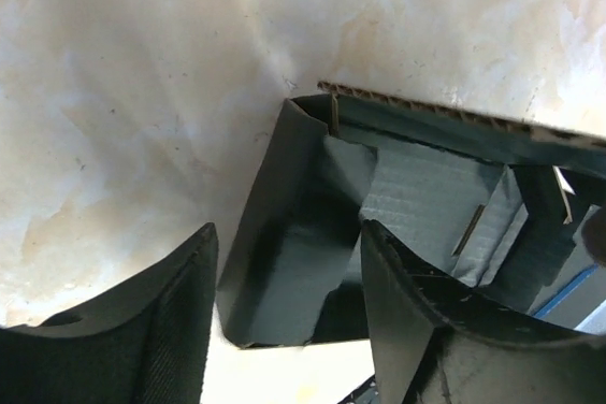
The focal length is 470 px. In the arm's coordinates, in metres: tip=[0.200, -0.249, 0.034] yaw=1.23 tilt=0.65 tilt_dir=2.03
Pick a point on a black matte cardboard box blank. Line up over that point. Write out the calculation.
Black matte cardboard box blank: pixel (441, 171)
Going straight down, the gripper lands at: (292, 232)
Offset right in the image ~ 0.083 m
Offset up in the image ~ -0.003 m
Image right, in the arm's axes = (cos(yaw), sin(yaw)) = (cos(1.23), sin(1.23)) = (0.334, 0.942)
Image up, in the arm's axes = (-sin(yaw), cos(yaw)) = (-0.942, 0.334)
Move = offset right * image right + offset up * image up = 0.083 * (0.334, 0.942) + (-0.003) * (-0.942, 0.334) = (0.031, 0.077) m
Target = tip + move = (0.200, -0.249) + (0.031, 0.077) = (0.231, -0.172) m
Length of the move = sqrt(0.031**2 + 0.077**2) = 0.083 m
Lined up already (within 0.02 m)? 0.083 >= 0.02, so no
